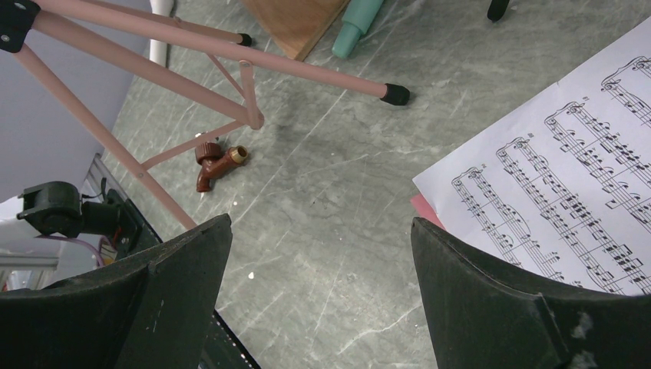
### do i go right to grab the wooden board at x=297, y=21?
no

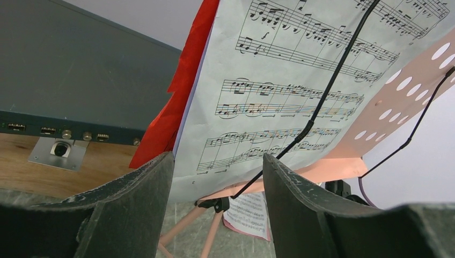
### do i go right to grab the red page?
no

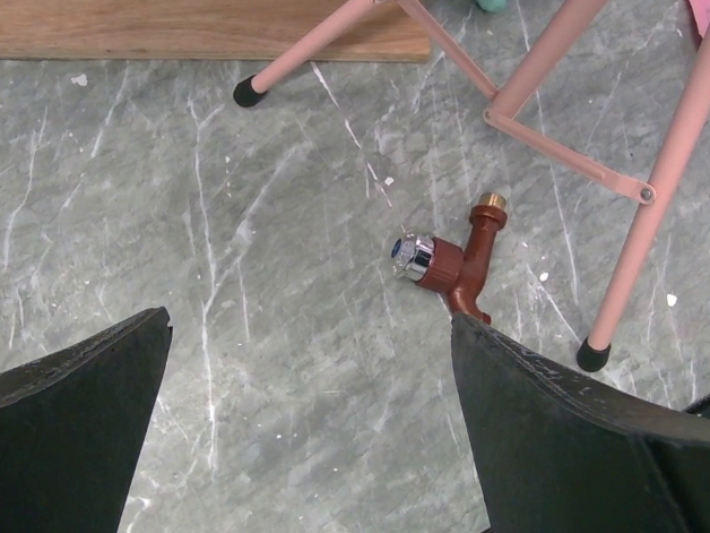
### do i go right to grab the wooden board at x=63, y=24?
no

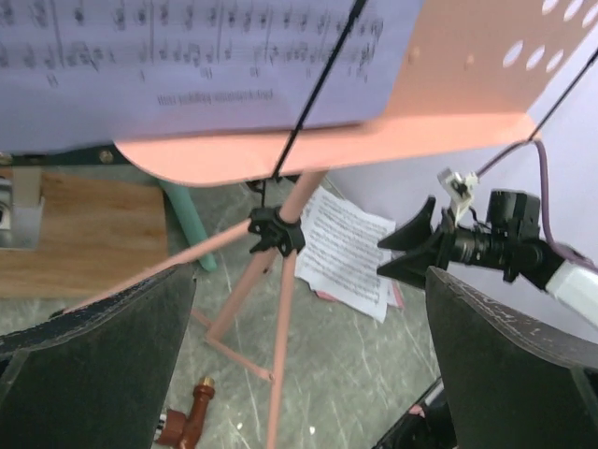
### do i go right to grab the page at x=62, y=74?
no

